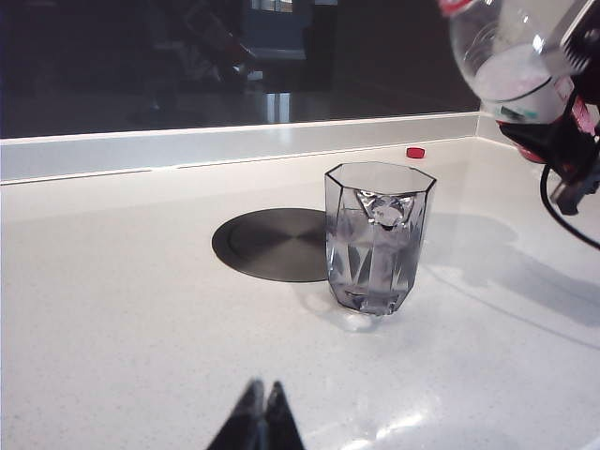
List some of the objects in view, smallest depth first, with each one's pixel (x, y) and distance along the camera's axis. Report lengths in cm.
- clear drinking glass: [376, 212]; 29.1 cm
- round black disc: [283, 244]; 43.6 cm
- red bottle cap: [411, 152]; 77.5 cm

